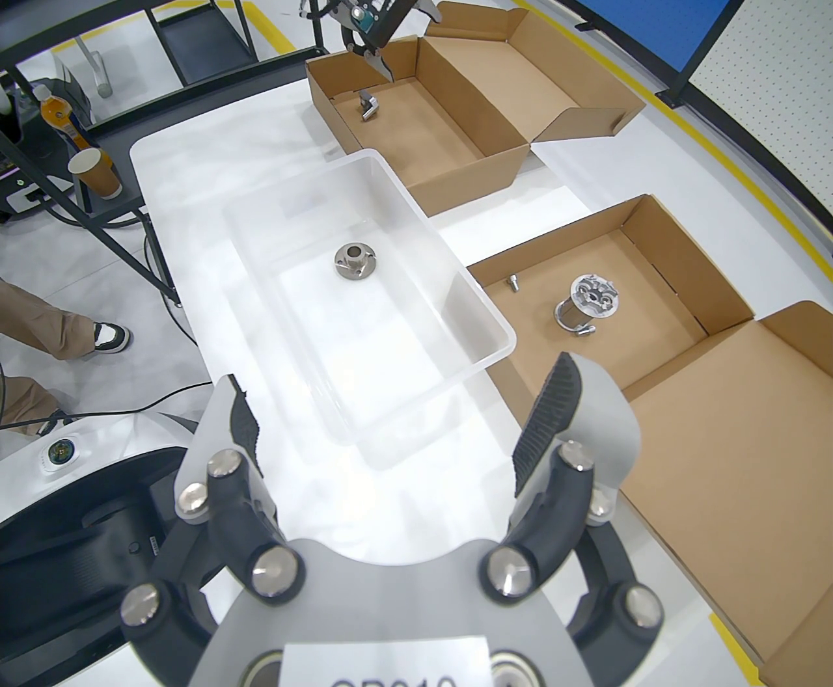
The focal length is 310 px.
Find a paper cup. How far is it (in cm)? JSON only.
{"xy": [98, 172], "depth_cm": 62.0}
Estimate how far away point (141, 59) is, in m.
1.411
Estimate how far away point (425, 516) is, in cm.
32.5
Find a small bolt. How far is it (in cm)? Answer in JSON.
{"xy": [514, 281], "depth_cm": 42.0}
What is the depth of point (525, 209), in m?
0.470
